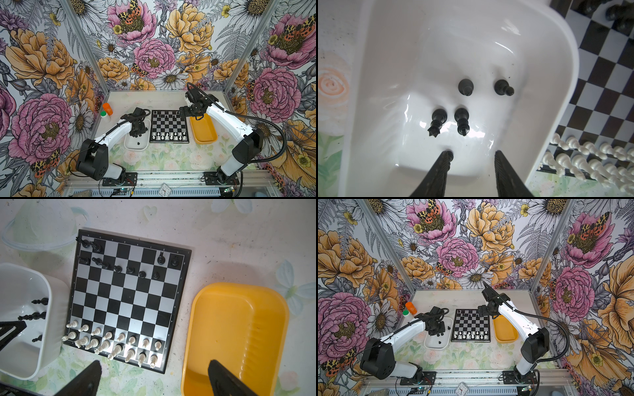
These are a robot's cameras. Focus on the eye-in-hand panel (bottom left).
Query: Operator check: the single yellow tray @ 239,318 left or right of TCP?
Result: Right, as far as I can tell.
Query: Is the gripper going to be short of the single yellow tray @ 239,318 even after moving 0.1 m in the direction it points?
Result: Yes.
